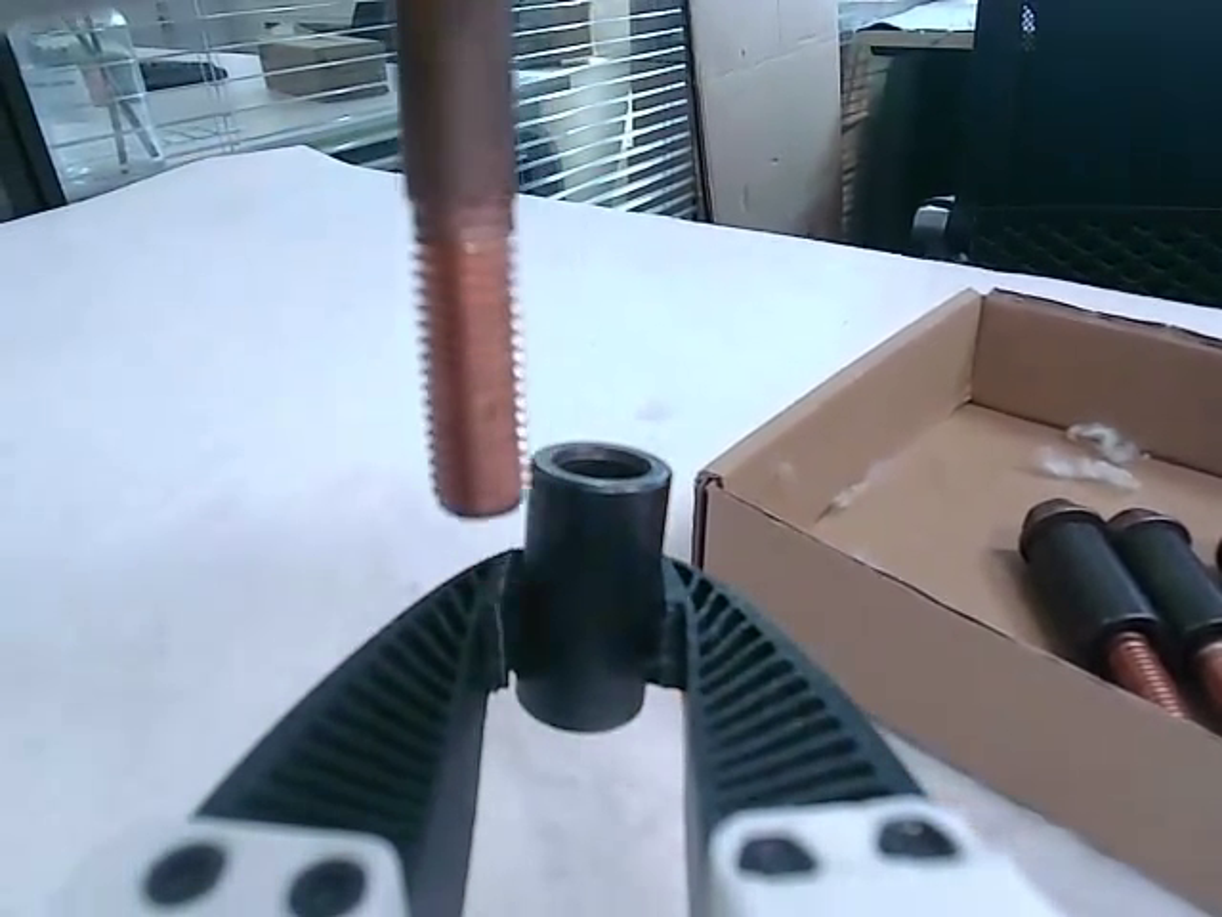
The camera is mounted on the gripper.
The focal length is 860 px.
Judging by the image, how wide do you think the black sleeve is (inches)?
Answer:
0.8
What's the span of the black sleeve along its longest direction (inches)?
Answer:
1.7
What is the distance between the camera and the black sleeve (inches)?
Answer:
4.4
